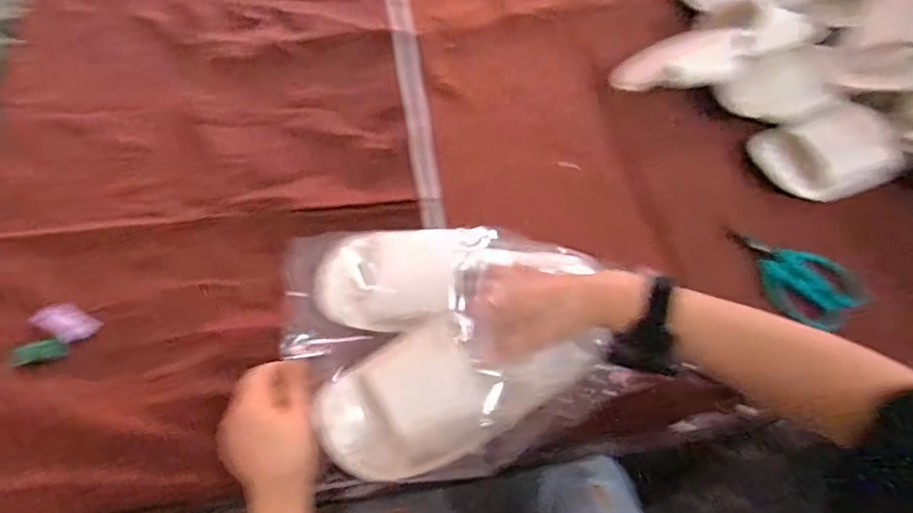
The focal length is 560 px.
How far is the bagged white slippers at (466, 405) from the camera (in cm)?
51.7
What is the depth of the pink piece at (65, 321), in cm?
54.8
